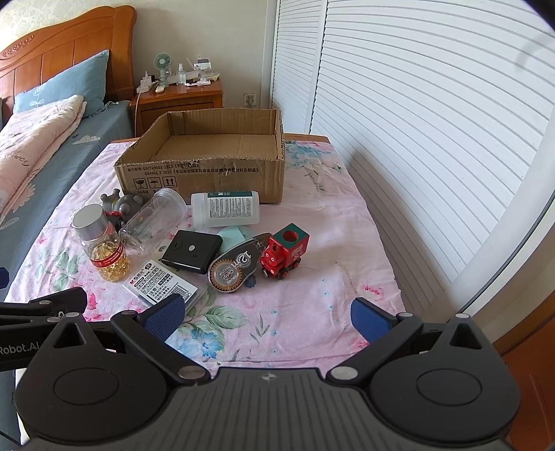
Input: How wide is the white medical bottle from the gripper's point of view in cm? Round it. Spell it out.
Output: Four centimetres
Input: Please tell me whether the grey toy or the wooden nightstand is farther from the camera.
Output: The wooden nightstand
Input: What would the white medical bottle measure tip to tip in cm? Round it. Spell it out.
Output: Eight centimetres
Input: Depth of the white medical bottle from the viewer in cm? Round it. Spell it out.
Output: Thirty-one centimetres
